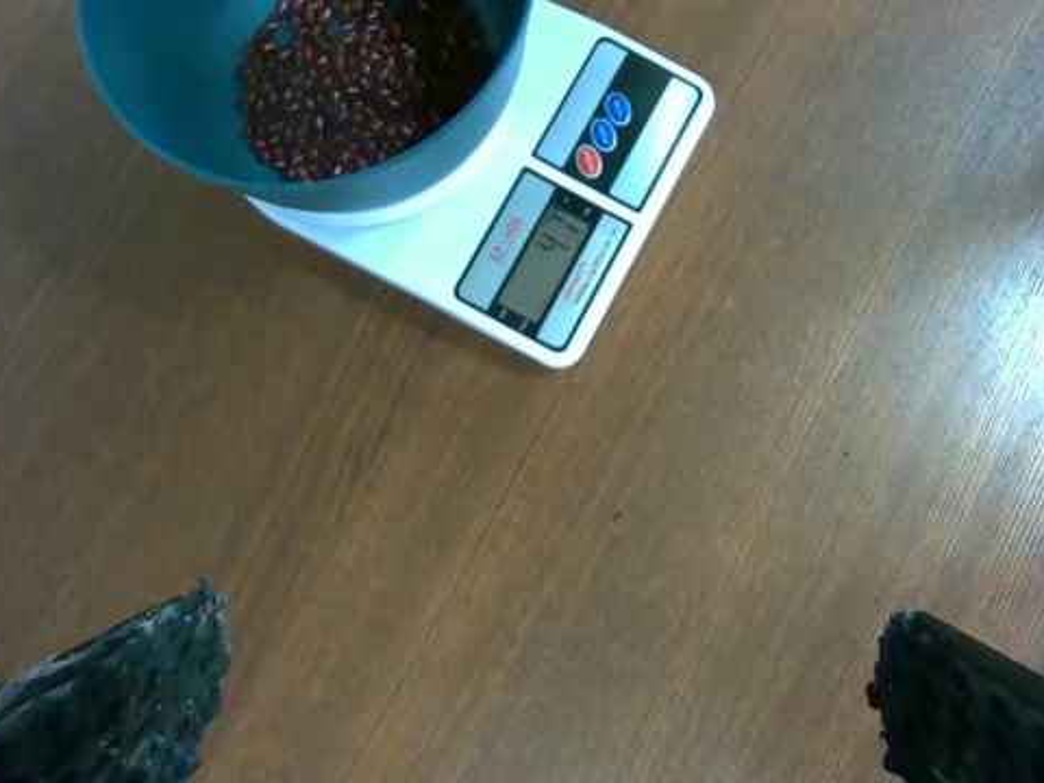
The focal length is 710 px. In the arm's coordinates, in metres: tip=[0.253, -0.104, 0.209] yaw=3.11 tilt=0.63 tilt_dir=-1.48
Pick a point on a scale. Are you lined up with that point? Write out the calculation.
Scale: pixel (575, 229)
Where the gripper would land, going straight down: (603, 555)
Error right in the picture ≈ -0.013 m
Error up in the picture ≈ 0.144 m
Picture right, in the arm's axes = (cos(yaw), sin(yaw)) = (cos(3.11), sin(3.11)) = (-1.000, 0.032)
Picture up, in the arm's axes = (-sin(yaw), cos(yaw)) = (-0.032, -1.000)
Move = error right · picture right + error up · picture up = -0.013 · (-1.000, 0.032) + 0.144 · (-0.032, -1.000) = (0.008, -0.144) m
Goal = tip + move = (0.253, -0.104) + (0.008, -0.144) = (0.261, -0.248) m
Length of the move = √(0.008² + (-0.144)²) = 0.144 m
Lined up (within 0.02 m)? 0.144 ≥ 0.02, so no
